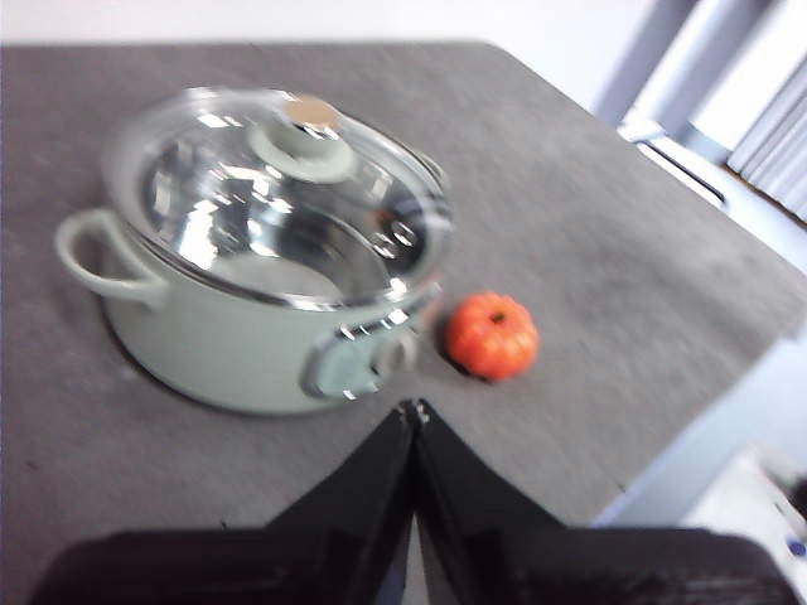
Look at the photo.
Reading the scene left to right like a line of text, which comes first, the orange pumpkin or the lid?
the lid
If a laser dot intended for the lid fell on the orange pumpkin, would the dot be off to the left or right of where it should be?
right
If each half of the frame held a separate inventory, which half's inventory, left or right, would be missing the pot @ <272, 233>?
right
